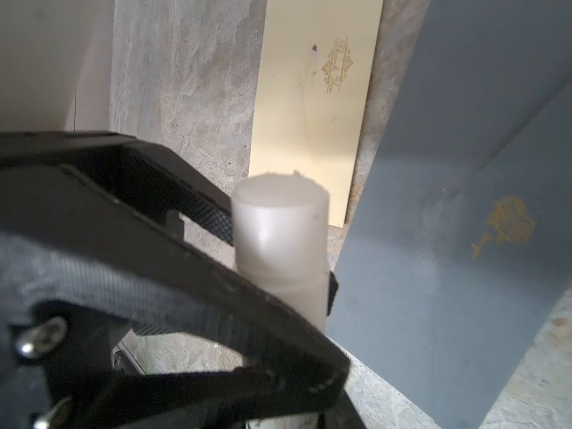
> Given the gripper's current pointing direction, how far ahead of the fingertips is the cream letter seen at (x=316, y=104)?
1: 33.0 cm
2: 16.6 cm
2
> Horizontal and vertical move so the jaws point at the cream letter seen at (x=316, y=104)?
1: left by 3.4 cm, down by 8.1 cm
2: left by 3.4 cm, up by 8.1 cm
3: right by 3.4 cm, down by 8.1 cm
4: right by 3.4 cm, up by 8.1 cm
4
